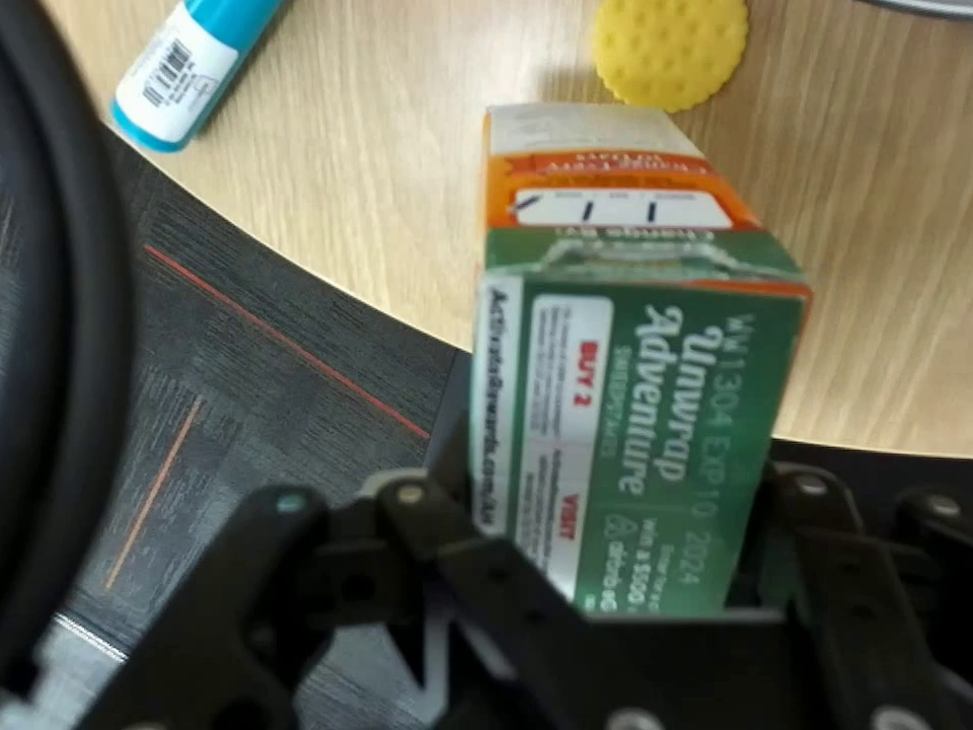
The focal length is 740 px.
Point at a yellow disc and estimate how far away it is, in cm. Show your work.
Location: (666, 42)
Endpoints: (594, 55), (741, 55)
Size in pixels = 741 - 594 = 147 px
Real size ≈ 4.6 cm
Depth = focal length × real size / size in pixels = 740 × 4.6 / 147 = 23.2 cm
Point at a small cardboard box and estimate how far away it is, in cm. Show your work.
Location: (644, 292)
Endpoints: (474, 352), (788, 369)
Size in pixels = √((788 - 474)² + (369 - 352)²) = 314 px
Real size ≈ 4.8 cm
Depth = focal length × real size / size in pixels = 740 × 4.8 / 314 = 11.3 cm
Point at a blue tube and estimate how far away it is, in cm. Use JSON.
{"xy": [179, 74], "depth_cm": 25.6}
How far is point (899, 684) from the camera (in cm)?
7.6
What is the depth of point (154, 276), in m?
1.226
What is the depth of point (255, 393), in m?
1.290
